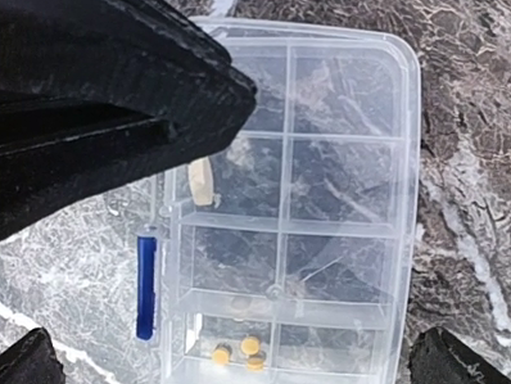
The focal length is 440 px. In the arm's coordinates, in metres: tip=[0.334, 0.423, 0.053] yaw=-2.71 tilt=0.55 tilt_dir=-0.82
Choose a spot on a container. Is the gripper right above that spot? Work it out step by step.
Container: at (283, 281)
Where the gripper would land: (260, 310)
Error right in the picture: about 0.007 m
Error up in the picture: about 0.010 m
Picture right, in the arm's axes = (cos(yaw), sin(yaw)) = (cos(-2.71), sin(-2.71)) = (-0.908, -0.418)
Picture up, in the arm's axes = (-sin(yaw), cos(yaw)) = (0.418, -0.908)
Move = error right * picture right + error up * picture up = 0.007 * (-0.908, -0.418) + 0.010 * (0.418, -0.908) = (-0.002, -0.012) m
Goal = tip + move = (0.334, 0.423) + (-0.002, -0.012) = (0.332, 0.411) m
Length of the move = sqrt((-0.002)^2 + (-0.012)^2) = 0.012 m
Lined up (within 0.02 m)? 0.012 < 0.02, so yes
